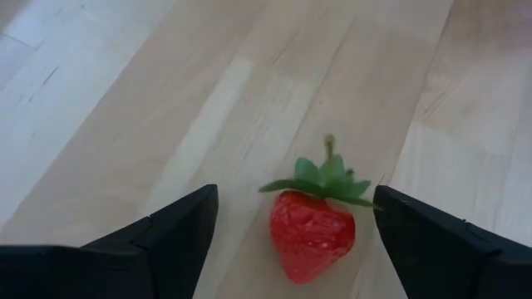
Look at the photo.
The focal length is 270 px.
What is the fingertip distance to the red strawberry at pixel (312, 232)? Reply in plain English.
roughly 0.8 inches
